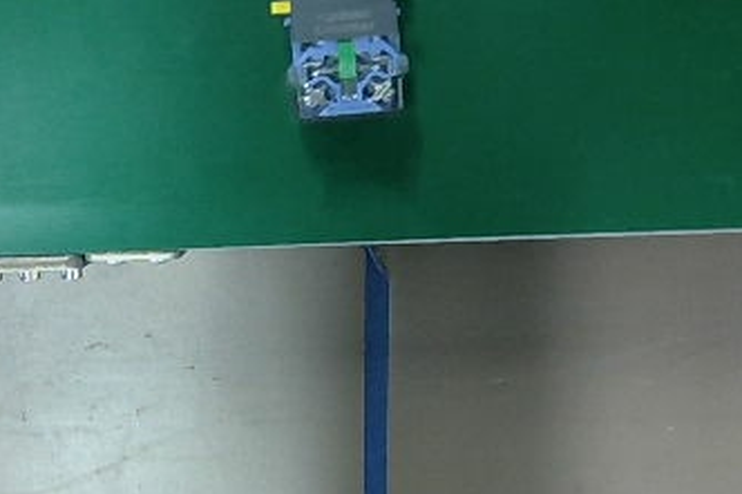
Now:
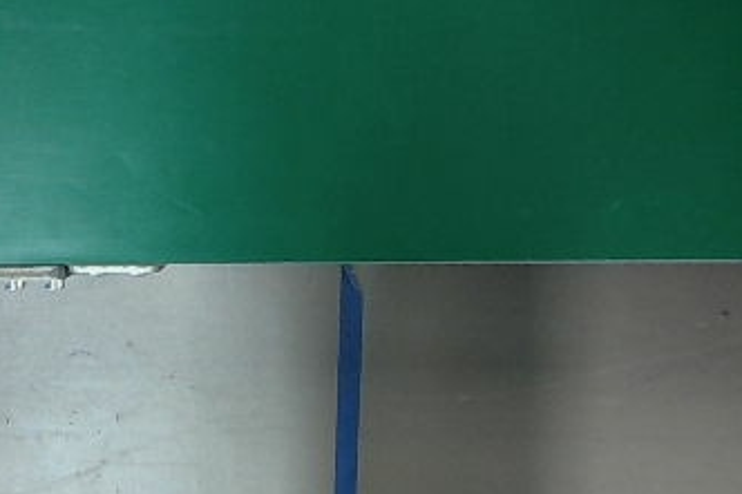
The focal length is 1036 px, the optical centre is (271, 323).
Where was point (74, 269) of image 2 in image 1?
[91, 257]
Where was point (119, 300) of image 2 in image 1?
[136, 290]
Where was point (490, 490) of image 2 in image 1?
[524, 476]
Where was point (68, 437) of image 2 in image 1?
[87, 432]
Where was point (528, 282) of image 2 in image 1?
[559, 260]
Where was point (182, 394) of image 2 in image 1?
[203, 385]
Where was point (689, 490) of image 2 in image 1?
[730, 470]
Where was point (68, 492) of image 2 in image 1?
[88, 490]
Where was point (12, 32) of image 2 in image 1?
[19, 12]
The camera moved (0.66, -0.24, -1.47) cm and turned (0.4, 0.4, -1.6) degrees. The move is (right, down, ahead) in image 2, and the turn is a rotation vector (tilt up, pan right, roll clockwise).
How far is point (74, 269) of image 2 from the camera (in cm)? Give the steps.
Same point in image 1: (91, 257)
Lens distortion: small
Corrected for the turn = (91, 257) rotated by (-0.4, -0.4, 1.6) degrees = (85, 259)
Shift in x = 85 - 74 = 11 px
Pixels from centre = 85 - 271 = -186 px
Depth = (focal length * move right - pixels from centre * move ahead) / shift = (1036 * 0.66 - (-186) * (-1.47)) / 11 = (683.76 - 273.42) / 11 = 410.34 / 11 = 37.3 cm
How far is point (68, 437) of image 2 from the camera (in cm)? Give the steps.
Same point in image 1: (87, 432)
Lens distortion: small
Corrected for the turn = (87, 432) rotated by (-0.4, -0.4, 1.6) degrees = (76, 434)
Shift in x = 76 - 68 = 8 px, too small to triangulate
Estimated depth ~ 45.7 cm
